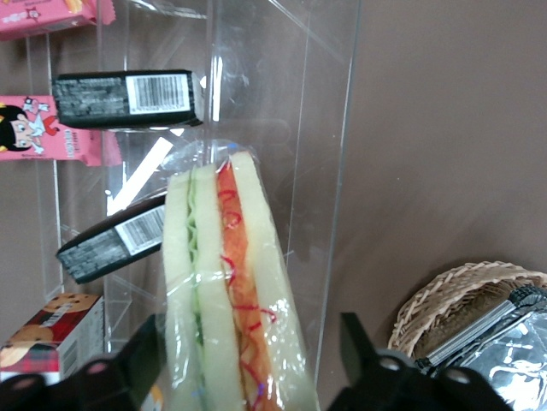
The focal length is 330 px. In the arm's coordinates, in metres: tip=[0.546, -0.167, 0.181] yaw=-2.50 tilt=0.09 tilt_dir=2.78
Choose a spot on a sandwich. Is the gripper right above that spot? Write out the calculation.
Sandwich: pixel (226, 291)
Where the gripper would land: (256, 319)
Gap right in the picture ≈ -0.012 m
Gap up in the picture ≈ 0.021 m
Picture right, in the arm's axes = (cos(yaw), sin(yaw)) = (cos(-2.50), sin(-2.50)) = (-0.801, -0.598)
Picture up, in the arm's axes = (-sin(yaw), cos(yaw)) = (0.598, -0.801)
Move = gap right × picture right + gap up × picture up = -0.012 × (-0.801, -0.598) + 0.021 × (0.598, -0.801) = (0.022, -0.010) m
Target = tip + move = (0.546, -0.167) + (0.022, -0.010) = (0.568, -0.177) m
Distance to move = √(0.022² + (-0.010)²) = 0.024 m
Lined up (within 0.02 m)? 0.024 ≥ 0.02, so no
